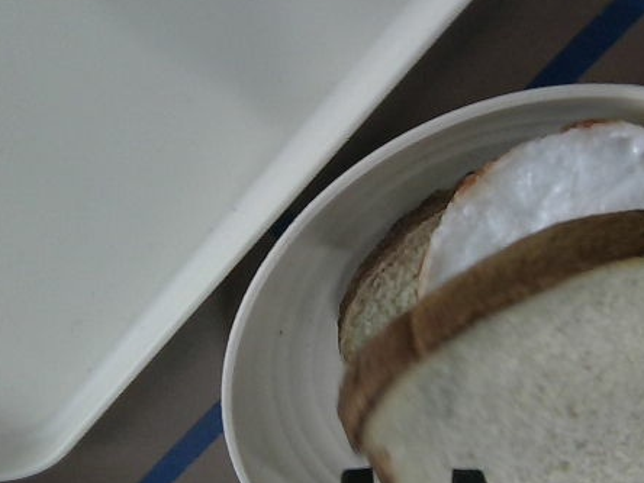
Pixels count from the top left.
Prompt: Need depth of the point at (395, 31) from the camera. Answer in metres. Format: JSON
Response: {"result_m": 0.181}

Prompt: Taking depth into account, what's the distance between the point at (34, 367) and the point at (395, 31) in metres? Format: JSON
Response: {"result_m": 0.156}

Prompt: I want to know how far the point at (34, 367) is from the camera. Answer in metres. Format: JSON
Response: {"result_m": 0.225}

